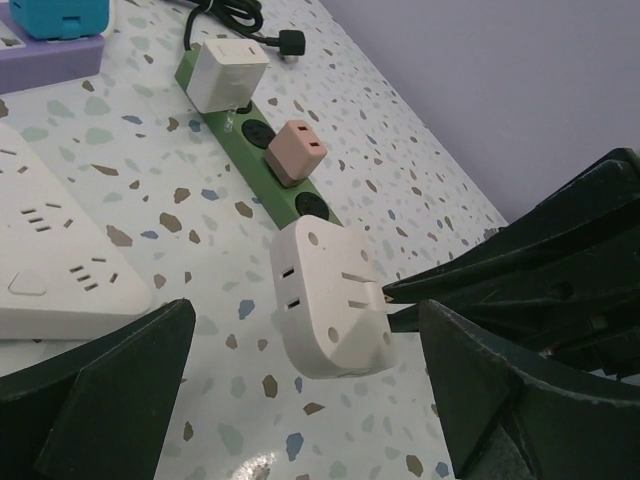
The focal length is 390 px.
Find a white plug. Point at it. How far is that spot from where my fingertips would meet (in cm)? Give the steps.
Where the fingertips would meet: at (304, 307), depth: about 14.8 cm
White plug: at (230, 67), depth: about 31.4 cm
Ahead = object depth - fingertip depth = 31.4 - 14.8 = 16.6 cm
Right of the fingertips: about -7.0 cm
Down from the fingertips: about -16.7 cm
Straight-line distance = sqrt(ahead^2 + right^2 + down^2) = sqrt(16.6^2 + (-7.0)^2 + (-16.7)^2) = 24.6 cm
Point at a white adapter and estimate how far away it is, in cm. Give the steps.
Position in the image: (336, 334)
Edges: (312, 216), (345, 376)
Span in the image = sqrt((345 - 312)^2 + (376 - 216)^2) = 163 px
True span: about 6.5 cm
Distance = focal length * true span / span in the image = 390 * 6.5 / 163 = 15.6 cm
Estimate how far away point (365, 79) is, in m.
0.675
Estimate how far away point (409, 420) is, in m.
0.334
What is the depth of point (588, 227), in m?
0.165
